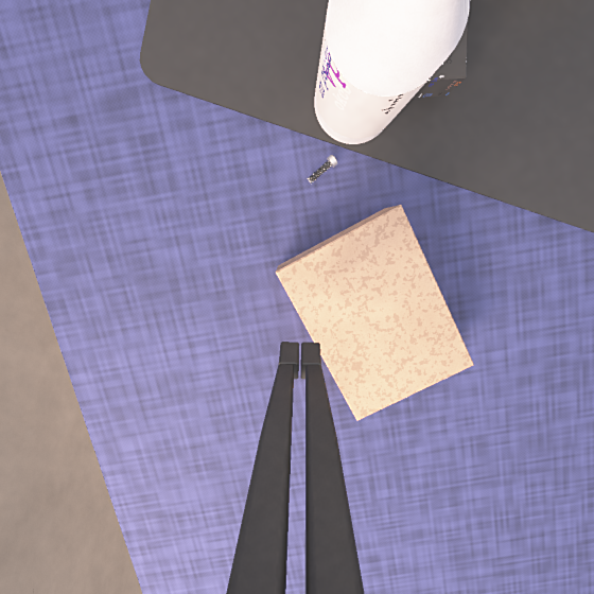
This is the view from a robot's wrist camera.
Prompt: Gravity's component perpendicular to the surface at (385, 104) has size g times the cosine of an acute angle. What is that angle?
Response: 90 degrees

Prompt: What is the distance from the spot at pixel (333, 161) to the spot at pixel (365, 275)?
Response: 8 centimeters

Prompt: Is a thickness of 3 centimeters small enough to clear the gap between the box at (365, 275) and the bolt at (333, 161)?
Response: Yes

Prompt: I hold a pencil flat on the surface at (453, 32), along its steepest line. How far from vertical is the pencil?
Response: 25 degrees

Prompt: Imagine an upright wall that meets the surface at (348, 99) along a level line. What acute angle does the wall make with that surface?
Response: 0 degrees

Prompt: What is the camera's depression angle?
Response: 79 degrees

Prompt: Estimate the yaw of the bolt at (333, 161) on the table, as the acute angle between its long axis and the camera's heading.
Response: 52 degrees

